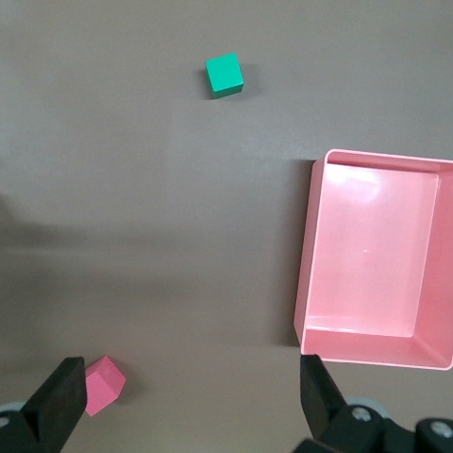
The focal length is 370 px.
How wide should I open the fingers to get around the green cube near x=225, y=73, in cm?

5 centimeters, roughly.

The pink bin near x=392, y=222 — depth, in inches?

The camera is 25 inches from the pink bin near x=392, y=222.

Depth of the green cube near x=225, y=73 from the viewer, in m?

Somewhere near 0.56 meters.

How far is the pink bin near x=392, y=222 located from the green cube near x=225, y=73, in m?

Best guess: 0.38 meters.

